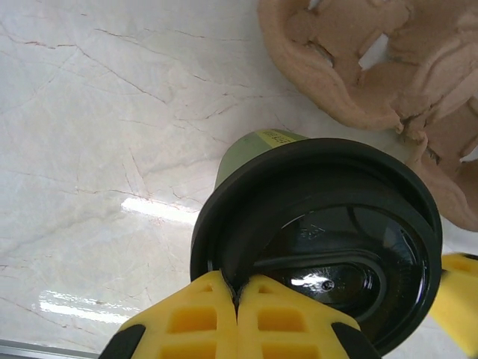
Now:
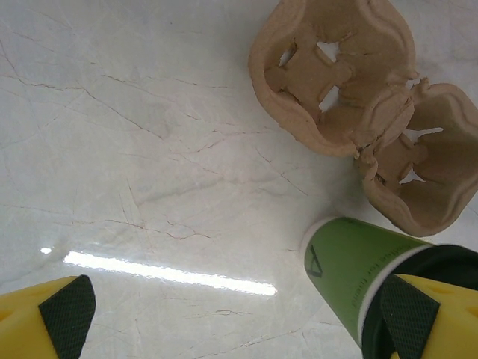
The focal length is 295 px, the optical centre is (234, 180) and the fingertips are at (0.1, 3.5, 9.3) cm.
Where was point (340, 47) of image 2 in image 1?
out of view
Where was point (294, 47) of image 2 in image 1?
out of view
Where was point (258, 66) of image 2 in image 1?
[269, 13]
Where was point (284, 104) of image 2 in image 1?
[305, 62]
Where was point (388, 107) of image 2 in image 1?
[453, 63]
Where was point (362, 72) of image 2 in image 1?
[424, 14]
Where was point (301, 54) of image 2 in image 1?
out of view
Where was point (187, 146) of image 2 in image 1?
[194, 112]
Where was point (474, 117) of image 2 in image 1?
out of view
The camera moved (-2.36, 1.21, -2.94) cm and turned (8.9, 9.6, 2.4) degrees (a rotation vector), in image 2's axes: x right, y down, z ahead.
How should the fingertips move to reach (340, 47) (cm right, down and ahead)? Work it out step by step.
In image 1: out of view, so can't triangulate
Estimated depth ≈ 21.9 cm
Right of the camera ≈ 8.0 cm
Down from the camera ≈ -10.0 cm
From the fingertips = (right, down, depth) - fingertips = (8.0, -10.0, 21.9) - (0.1, 3.5, 9.3) = (7.9, -13.5, 12.6) cm
Would closing now pinch that exact spot? no
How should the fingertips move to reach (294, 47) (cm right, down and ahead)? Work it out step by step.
In image 1: out of view, so can't triangulate
Estimated depth ≈ 21.7 cm
Right of the camera = (x - centre x) * depth / focal length = (294 - 234) * 21.7 / 295 = 4.4 cm
Down from the camera = (y - centre y) * depth / focal length = (47 - 180) * 21.7 / 295 = -9.8 cm
From the fingertips = (right, down, depth) - fingertips = (4.4, -9.8, 21.7) - (0.1, 3.5, 9.3) = (4.3, -13.3, 12.4) cm
Would closing now pinch that exact spot? no
